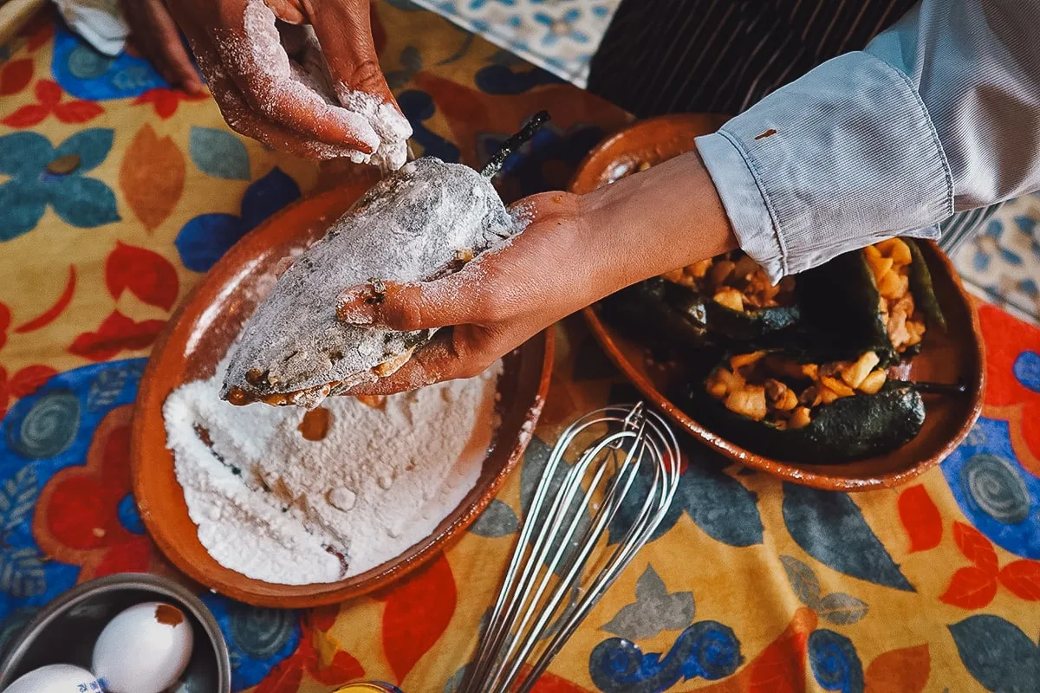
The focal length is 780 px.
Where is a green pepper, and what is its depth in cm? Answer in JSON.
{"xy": [825, 426], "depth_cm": 42.9}
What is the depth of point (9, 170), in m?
0.494
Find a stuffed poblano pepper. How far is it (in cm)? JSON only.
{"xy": [807, 407], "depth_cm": 44.0}
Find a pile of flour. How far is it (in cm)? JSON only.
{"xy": [328, 475], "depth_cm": 42.8}
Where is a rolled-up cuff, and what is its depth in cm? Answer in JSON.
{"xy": [830, 166], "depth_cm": 33.4}
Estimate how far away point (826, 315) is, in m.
0.475
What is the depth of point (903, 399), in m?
0.439
